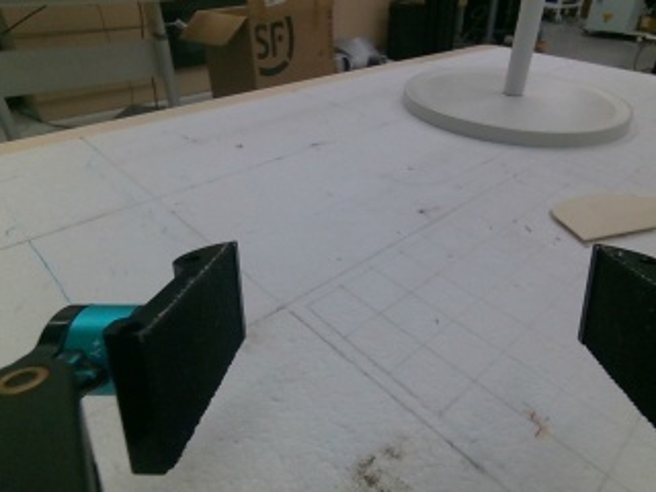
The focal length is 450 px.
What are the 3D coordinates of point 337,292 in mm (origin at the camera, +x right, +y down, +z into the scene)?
(5, 20, 198)

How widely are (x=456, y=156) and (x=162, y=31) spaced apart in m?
1.82

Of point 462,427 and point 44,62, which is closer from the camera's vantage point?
point 462,427

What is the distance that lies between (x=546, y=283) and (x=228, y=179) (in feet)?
0.65

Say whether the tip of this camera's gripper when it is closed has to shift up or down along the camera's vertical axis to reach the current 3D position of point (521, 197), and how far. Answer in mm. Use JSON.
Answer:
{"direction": "up", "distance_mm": 37}

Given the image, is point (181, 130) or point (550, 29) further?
point (550, 29)

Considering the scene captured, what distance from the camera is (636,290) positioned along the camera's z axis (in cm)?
8.0

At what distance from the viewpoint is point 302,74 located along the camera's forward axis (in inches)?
77.31

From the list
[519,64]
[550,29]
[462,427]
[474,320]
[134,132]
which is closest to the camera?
[462,427]

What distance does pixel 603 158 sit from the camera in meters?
0.31

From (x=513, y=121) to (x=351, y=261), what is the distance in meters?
0.22

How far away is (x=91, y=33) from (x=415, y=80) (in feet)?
7.49

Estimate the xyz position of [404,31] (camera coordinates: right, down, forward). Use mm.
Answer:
(530, -1469, 3005)

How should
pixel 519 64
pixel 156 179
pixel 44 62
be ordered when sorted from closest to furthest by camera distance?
pixel 156 179
pixel 519 64
pixel 44 62

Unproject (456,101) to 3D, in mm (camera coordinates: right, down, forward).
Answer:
(116, -131, 393)

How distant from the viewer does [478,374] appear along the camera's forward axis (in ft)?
0.52

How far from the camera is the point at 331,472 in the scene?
0.430 ft

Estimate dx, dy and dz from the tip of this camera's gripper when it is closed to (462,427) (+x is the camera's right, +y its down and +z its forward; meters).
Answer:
(0.023, 0.051, 0.029)

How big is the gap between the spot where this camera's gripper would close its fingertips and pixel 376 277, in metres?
0.09

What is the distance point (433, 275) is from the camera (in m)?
0.21

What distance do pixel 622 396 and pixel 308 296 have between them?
4.96 inches

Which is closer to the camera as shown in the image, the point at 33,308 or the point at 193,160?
the point at 33,308

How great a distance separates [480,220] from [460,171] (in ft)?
0.21

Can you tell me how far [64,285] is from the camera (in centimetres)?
20.6

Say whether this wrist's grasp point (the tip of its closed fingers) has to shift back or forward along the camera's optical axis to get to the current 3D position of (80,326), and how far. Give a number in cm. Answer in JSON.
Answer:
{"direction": "back", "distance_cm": 3.0}

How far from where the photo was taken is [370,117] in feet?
1.27

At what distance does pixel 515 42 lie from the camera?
386mm
